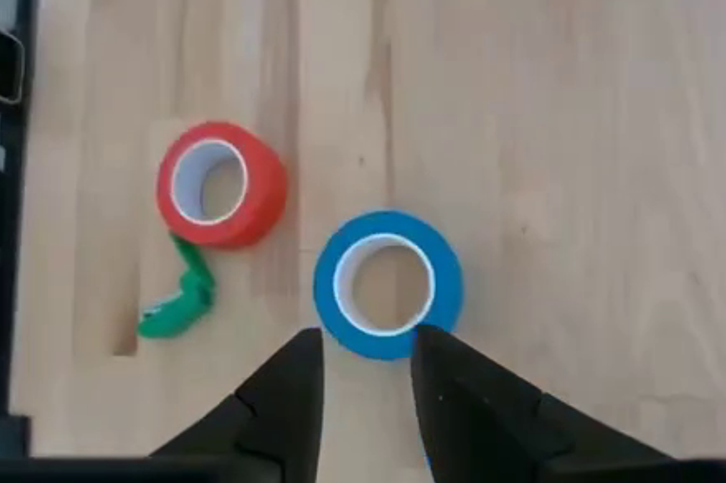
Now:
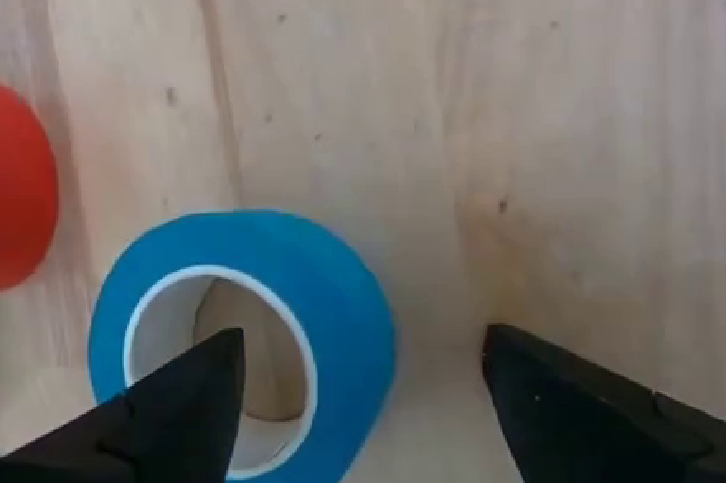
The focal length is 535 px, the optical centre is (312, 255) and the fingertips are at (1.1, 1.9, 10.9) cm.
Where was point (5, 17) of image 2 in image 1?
[273, 114]
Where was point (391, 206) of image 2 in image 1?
[470, 225]
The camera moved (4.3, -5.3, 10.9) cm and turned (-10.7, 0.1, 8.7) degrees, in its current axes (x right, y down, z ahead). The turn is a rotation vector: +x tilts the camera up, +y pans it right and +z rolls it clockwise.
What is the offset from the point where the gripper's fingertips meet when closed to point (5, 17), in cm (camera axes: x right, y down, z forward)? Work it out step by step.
Match in image 1: (273, 114)
Lens distortion: small
With the camera's turn undone = (273, 114) rotated by (10.7, -0.1, -8.7) degrees = (239, 9)
Disparity in x = 239 - 5 = 234 px
Pixels from centre = 239 - 312 = -73 px
Depth = (focal length · move right - pixels from centre · move ahead) / disparity = (535 · 4.3 - (-73) · 10.9) / 234 = (2300.5 - (-795.7)) / 234 = 3096.2 / 234 = 13.2 cm
Right of the camera ≈ -7.7 cm
Down from the camera ≈ -6.0 cm
From the fingertips = (right, down, depth) - fingertips = (-7.7, -6.0, 13.2) - (1.1, 1.9, 10.9) = (-8.8, -7.9, 2.3) cm
If I closed now, would that point be between the fingertips? no
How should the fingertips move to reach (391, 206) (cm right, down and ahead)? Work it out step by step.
Match in image 1: (470, 225)
Lens distortion: small
With the camera's turn undone = (470, 225) rotated by (10.7, -0.1, -8.7) degrees = (460, 98)
Disparity in y = 98 - 206 = -108 px
Pixels from centre = 98 - 255 = -157 px
Depth = (focal length · move down - pixels from centre · move ahead) / disparity = (535 · (-5.3) - (-157) · 10.9) / (-108) = (-2835.5 - (-1711.3)) / (-108) = -1124.2 / (-108) = 10.4 cm
Right of the camera = (x - centre x) · depth / focal length = (391 - 312) · 10.4 / 535 = 1.5 cm
Down from the camera = (y - centre y) · depth / focal length = (206 - 255) · 10.4 / 535 = -1.0 cm
From the fingertips = (right, down, depth) - fingertips = (1.5, -1.0, 10.4) - (1.1, 1.9, 10.9) = (0.4, -2.9, -0.5) cm
If I closed now, would that point be between the fingertips? no
